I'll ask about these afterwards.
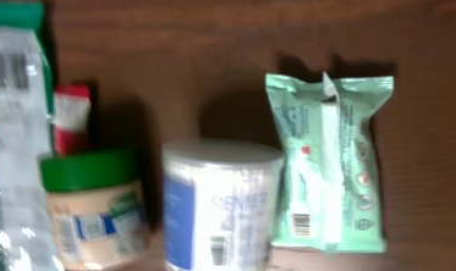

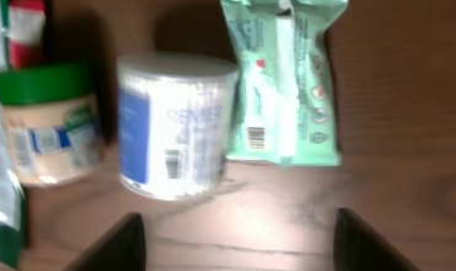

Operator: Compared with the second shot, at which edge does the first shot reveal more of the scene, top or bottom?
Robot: top
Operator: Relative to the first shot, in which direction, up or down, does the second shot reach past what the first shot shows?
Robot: down
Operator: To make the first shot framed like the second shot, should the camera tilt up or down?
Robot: down
